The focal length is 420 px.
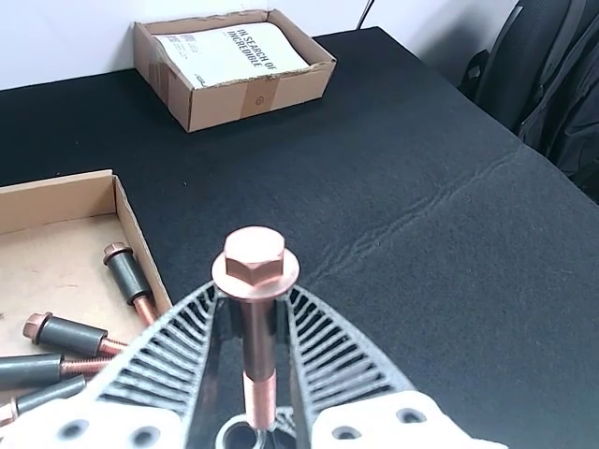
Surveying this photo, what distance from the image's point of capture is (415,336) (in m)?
0.35

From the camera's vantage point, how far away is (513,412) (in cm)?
33.3

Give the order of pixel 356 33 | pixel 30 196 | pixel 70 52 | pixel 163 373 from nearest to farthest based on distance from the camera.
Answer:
pixel 163 373
pixel 30 196
pixel 70 52
pixel 356 33

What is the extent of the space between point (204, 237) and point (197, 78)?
0.15m

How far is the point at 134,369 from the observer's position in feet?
0.29

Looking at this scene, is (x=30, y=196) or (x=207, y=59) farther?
(x=207, y=59)

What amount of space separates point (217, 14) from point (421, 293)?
35.8cm

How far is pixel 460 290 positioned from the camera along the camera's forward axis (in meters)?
0.40

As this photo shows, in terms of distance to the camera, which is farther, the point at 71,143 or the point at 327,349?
the point at 71,143

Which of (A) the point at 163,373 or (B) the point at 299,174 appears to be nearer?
(A) the point at 163,373

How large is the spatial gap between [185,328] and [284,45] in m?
0.44

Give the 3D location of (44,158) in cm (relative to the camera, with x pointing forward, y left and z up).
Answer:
(34.5, 20.0, 4.8)

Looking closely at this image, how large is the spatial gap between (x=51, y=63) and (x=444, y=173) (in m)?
0.42

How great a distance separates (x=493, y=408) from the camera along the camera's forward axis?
0.33 metres

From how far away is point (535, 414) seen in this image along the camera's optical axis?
33.7 centimetres

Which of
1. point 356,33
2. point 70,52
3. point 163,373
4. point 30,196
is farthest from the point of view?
point 356,33

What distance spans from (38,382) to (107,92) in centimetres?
28.1

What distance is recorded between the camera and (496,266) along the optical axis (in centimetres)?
42.9

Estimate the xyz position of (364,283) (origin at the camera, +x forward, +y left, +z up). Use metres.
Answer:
(0.367, -0.063, -0.057)

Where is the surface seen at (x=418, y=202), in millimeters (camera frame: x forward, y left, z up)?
(455, -136, 16)

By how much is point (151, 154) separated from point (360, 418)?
35.1 cm

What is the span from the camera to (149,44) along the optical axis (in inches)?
15.68

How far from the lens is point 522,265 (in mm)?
440
